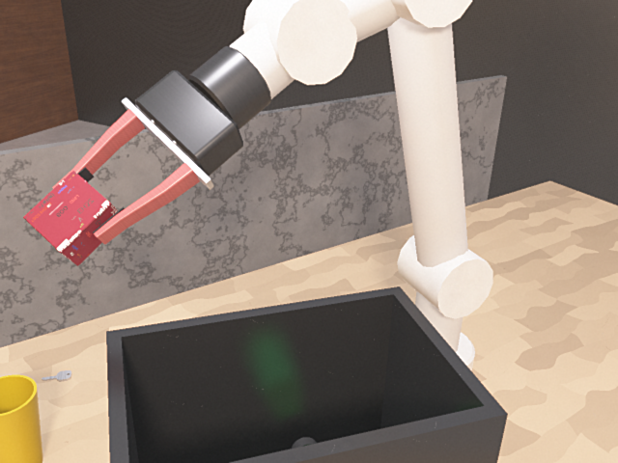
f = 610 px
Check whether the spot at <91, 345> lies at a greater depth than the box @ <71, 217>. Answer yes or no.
yes
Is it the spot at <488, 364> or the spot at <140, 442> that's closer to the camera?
the spot at <140, 442>
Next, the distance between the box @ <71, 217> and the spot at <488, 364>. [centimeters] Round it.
roughly 61 cm
